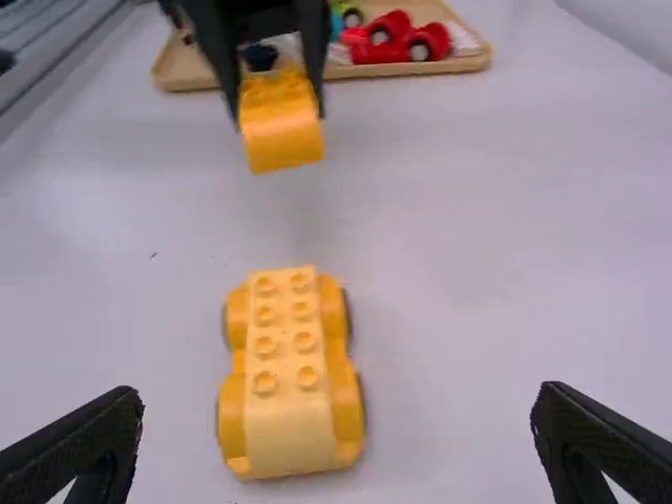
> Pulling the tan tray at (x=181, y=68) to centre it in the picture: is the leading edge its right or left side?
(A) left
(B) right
(B)
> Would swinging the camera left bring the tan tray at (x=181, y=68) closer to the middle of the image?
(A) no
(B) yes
(B)
